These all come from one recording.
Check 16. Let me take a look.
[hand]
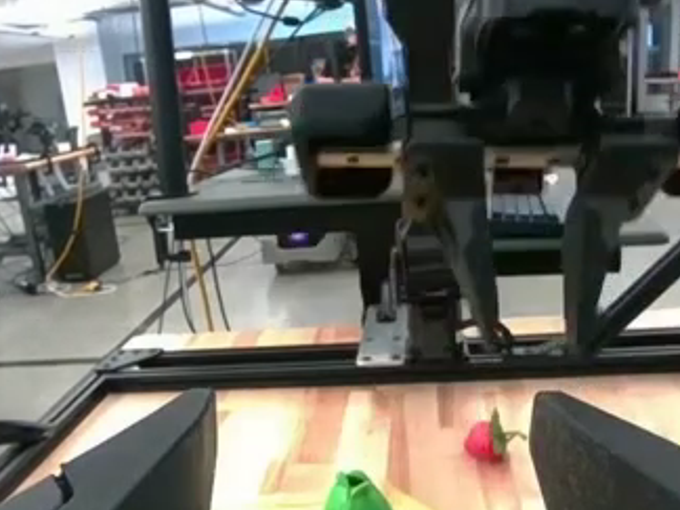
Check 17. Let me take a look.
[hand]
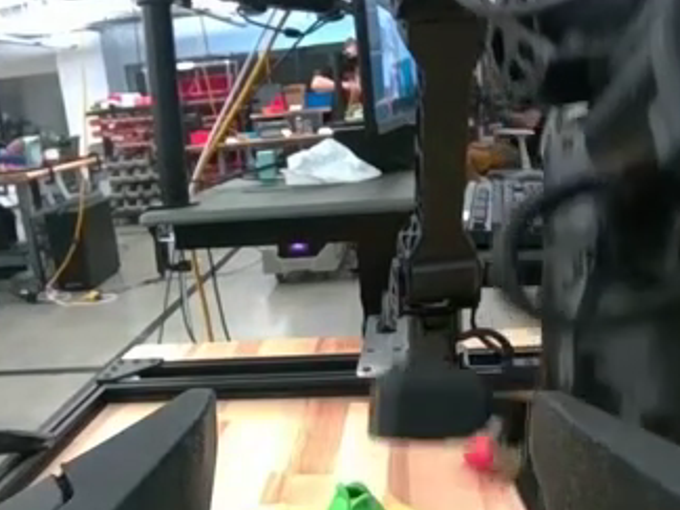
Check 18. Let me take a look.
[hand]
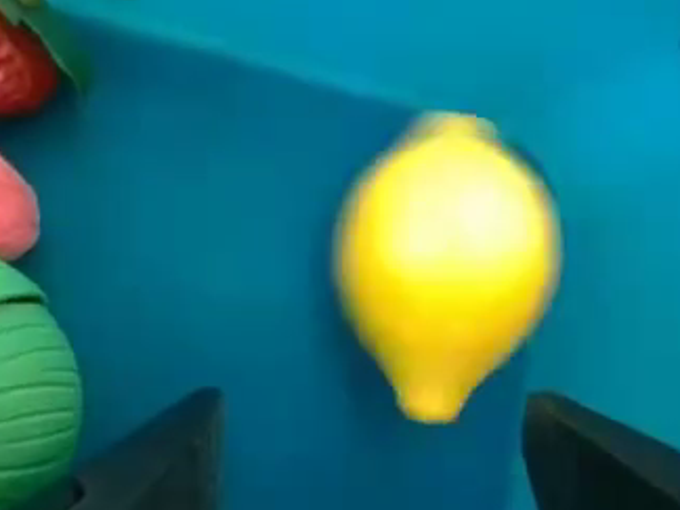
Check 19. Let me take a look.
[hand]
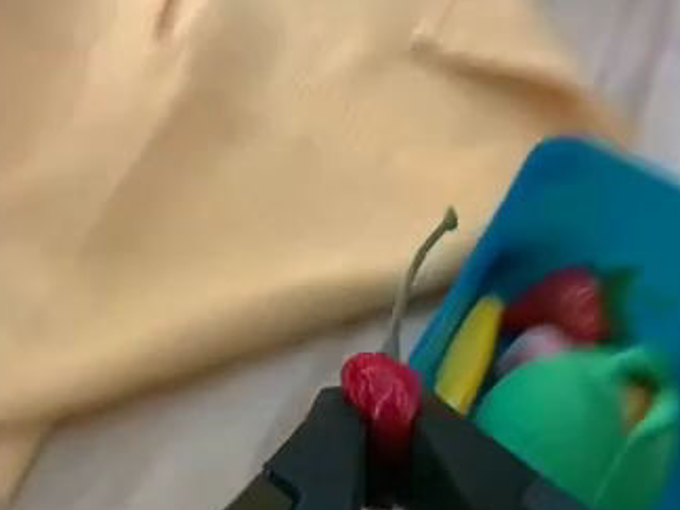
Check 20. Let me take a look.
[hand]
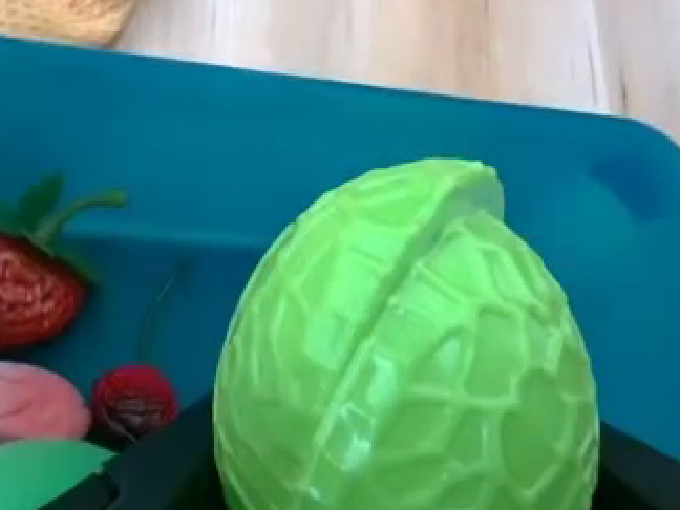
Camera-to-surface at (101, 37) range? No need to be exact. Approx. 0.2 m.
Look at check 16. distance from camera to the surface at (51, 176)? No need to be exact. Approx. 4.7 m.
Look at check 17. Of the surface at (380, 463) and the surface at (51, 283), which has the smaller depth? The surface at (380, 463).
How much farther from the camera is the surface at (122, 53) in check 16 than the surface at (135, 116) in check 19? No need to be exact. 4.8 m.
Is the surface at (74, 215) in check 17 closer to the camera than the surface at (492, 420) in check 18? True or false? False.
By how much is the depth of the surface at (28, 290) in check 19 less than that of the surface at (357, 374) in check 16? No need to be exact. 0.4 m.
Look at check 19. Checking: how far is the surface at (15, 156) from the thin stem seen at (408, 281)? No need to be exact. Approx. 0.2 m.
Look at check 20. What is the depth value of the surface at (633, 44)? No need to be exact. Approx. 0.3 m.
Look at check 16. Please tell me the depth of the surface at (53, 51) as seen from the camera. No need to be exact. Approx. 5.0 m.
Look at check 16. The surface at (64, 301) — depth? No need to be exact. Approx. 4.4 m.
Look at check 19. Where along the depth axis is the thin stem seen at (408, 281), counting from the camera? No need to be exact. Approx. 0.3 m.
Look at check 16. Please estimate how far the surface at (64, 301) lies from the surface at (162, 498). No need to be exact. Approx. 4.7 m.
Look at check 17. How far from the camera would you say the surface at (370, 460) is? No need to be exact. Approx. 0.6 m.
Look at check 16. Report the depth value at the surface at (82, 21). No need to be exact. Approx. 5.1 m.
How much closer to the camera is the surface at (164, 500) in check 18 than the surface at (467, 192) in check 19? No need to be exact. 0.2 m.
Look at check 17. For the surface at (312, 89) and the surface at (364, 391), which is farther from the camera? The surface at (312, 89).
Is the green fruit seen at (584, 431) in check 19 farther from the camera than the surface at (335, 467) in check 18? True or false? True.
